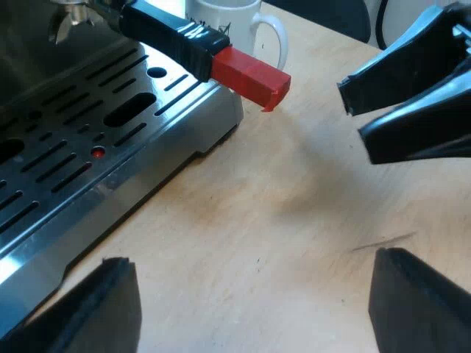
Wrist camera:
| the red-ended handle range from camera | 26 cm |
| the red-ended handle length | 5 cm |
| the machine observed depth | 35 cm |
